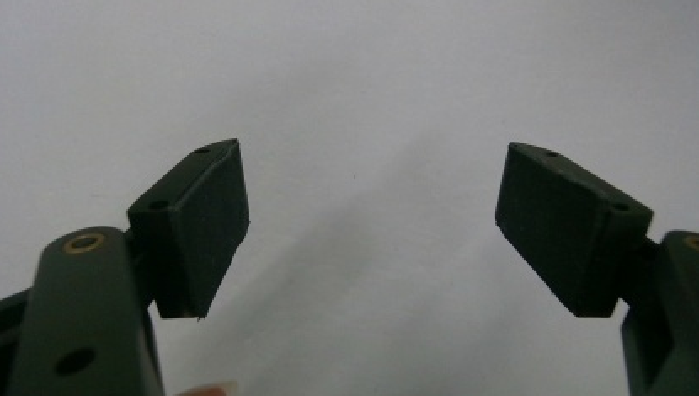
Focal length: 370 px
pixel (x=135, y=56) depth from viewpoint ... 17 cm
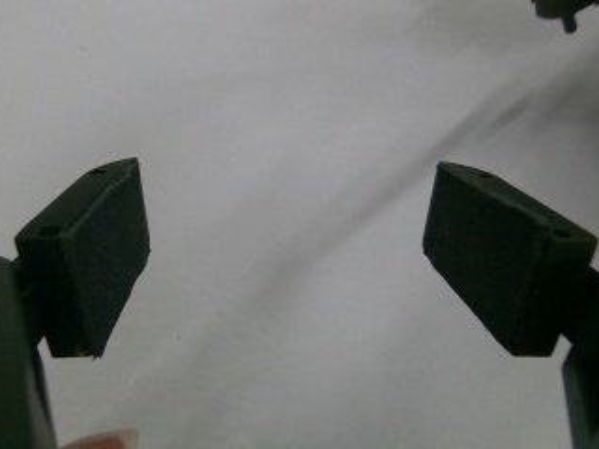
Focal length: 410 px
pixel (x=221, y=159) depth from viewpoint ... 20 cm
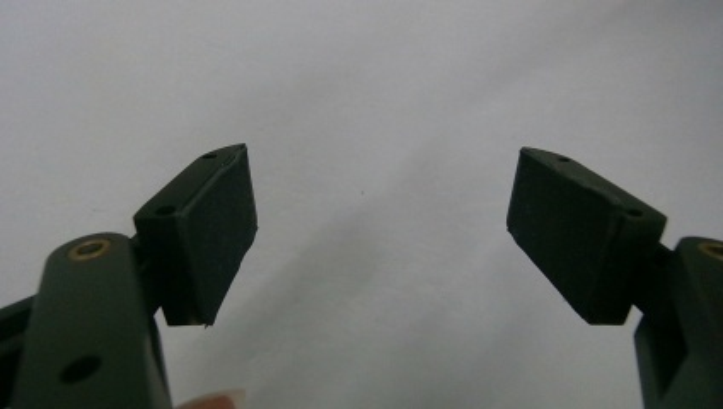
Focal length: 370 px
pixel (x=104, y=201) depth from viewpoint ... 15 cm
